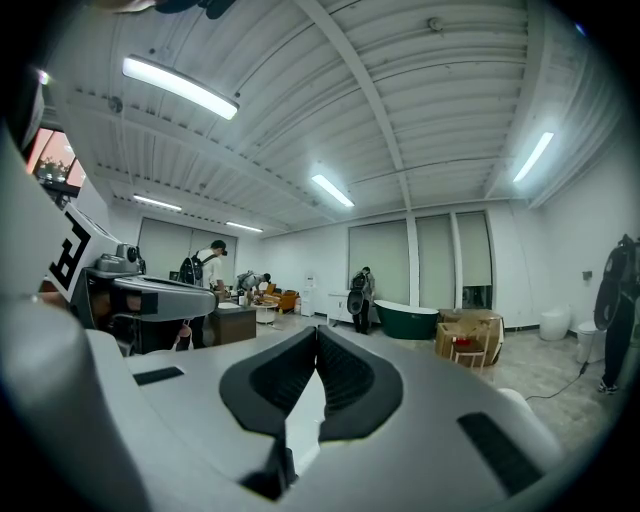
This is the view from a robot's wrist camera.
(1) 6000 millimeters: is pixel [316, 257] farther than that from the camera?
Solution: No
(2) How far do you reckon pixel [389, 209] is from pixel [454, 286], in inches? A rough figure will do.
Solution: Pixel [389, 209] and pixel [454, 286] are 86 inches apart.
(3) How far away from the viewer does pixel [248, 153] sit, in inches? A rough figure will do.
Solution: Pixel [248, 153] has a depth from the camera of 71 inches.
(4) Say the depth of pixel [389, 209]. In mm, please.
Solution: From the viewpoint of this photo, pixel [389, 209] is 3177 millimeters away.
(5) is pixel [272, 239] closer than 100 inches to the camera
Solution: No
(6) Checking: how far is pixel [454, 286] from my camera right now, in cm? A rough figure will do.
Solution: Seen from the camera, pixel [454, 286] lies at a depth of 243 centimeters.
